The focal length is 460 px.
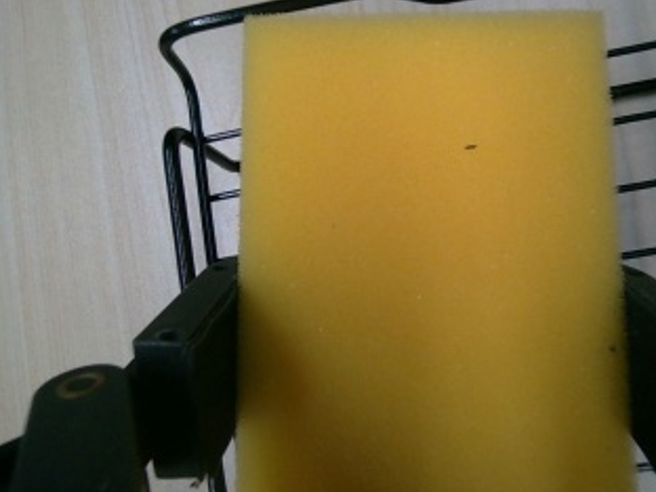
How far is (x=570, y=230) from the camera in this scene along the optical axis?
0.253 ft

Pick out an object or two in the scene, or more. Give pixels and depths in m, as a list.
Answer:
- yellow sponge [429, 257]: 0.079 m

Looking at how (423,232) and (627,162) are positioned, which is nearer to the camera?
(423,232)

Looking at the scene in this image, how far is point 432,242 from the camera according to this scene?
7.9 centimetres

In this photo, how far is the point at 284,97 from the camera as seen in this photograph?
0.274 ft

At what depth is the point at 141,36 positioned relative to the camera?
0.589 ft

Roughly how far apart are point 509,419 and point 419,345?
0.79 inches

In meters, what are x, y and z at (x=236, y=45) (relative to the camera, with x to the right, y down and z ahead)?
(-0.033, -0.074, 0.171)

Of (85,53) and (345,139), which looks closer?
(345,139)

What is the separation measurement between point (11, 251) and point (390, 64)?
0.561ft

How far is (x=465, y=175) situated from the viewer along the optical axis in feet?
0.26

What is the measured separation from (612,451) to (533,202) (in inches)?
1.79

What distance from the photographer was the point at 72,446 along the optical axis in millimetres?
55

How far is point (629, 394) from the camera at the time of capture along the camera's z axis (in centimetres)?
7.5

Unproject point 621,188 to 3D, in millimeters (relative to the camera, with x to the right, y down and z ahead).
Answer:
(96, -19, 140)

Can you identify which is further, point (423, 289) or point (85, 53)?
point (85, 53)

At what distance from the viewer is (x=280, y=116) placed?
0.08 meters

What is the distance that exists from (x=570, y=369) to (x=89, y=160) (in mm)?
177
